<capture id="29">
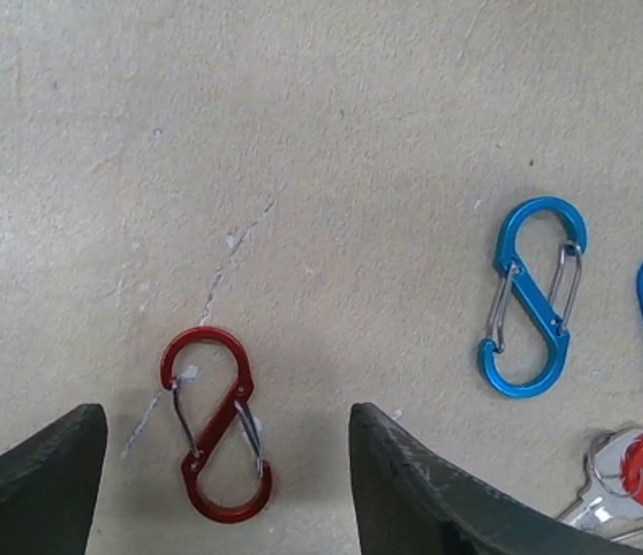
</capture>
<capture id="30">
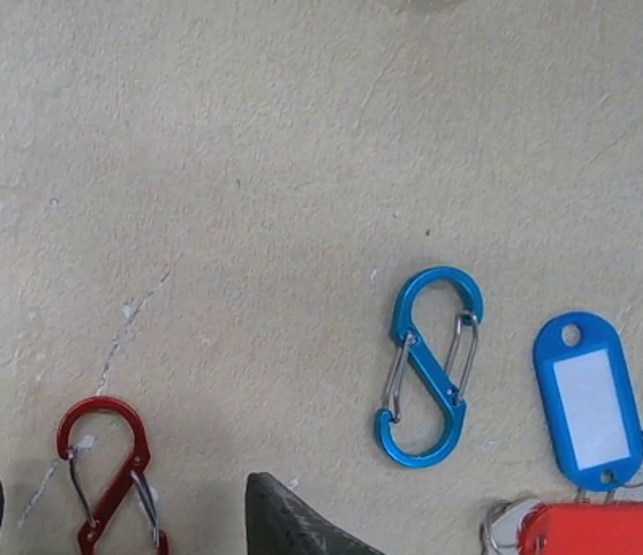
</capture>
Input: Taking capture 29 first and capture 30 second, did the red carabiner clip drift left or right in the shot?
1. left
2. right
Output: 1
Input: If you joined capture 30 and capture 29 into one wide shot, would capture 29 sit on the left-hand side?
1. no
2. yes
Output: 2
